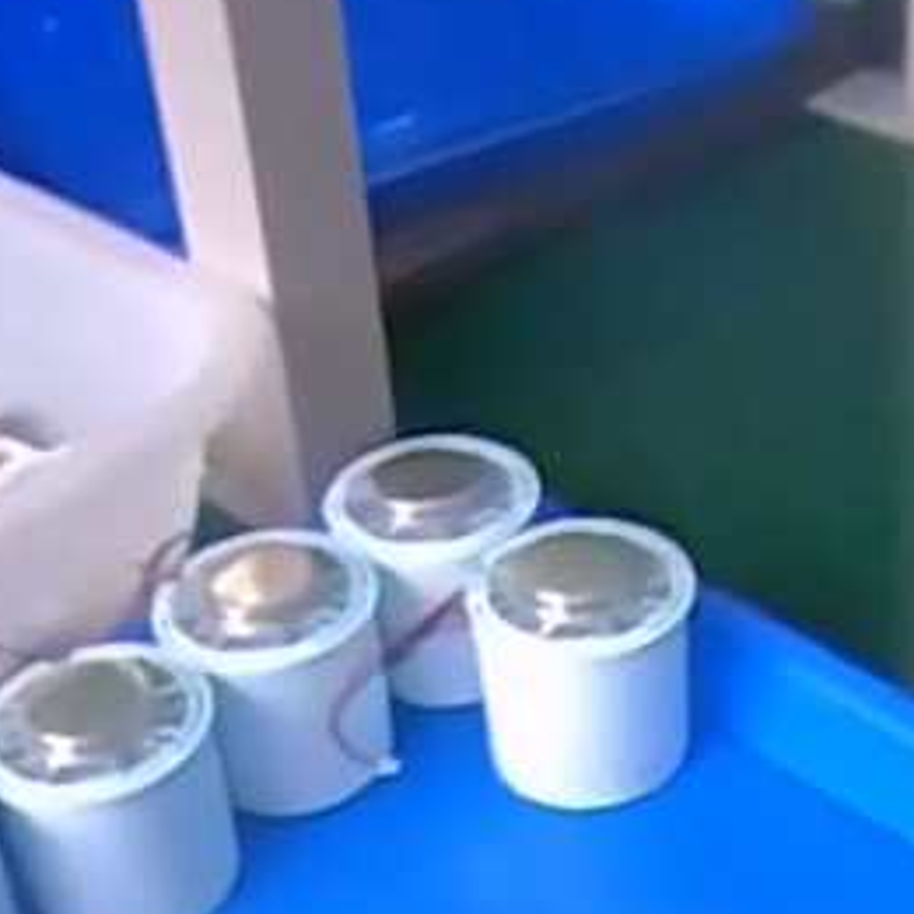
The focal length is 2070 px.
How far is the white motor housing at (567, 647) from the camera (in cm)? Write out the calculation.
Edge pixels: (582, 517), (582, 812)
True span ≈ 7.6 cm
Span in pixels = 812 - 517 = 295 px
Depth = focal length · true span / span in pixels = 2070 · 7.6 / 295 = 53.3 cm
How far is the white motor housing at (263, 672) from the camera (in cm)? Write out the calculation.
Edge pixels: (274, 528), (272, 817)
True span ≈ 7.4 cm
Span in pixels = √((274 - 272)² + (817 - 528)²) = 289 px
Depth = focal length · true span / span in pixels = 2070 · 7.4 / 289 = 53.0 cm
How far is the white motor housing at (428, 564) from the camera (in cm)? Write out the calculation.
Edge pixels: (430, 433), (430, 708)
True span ≈ 7.4 cm
Span in pixels = 708 - 433 = 275 px
Depth = focal length · true span / span in pixels = 2070 · 7.4 / 275 = 55.7 cm
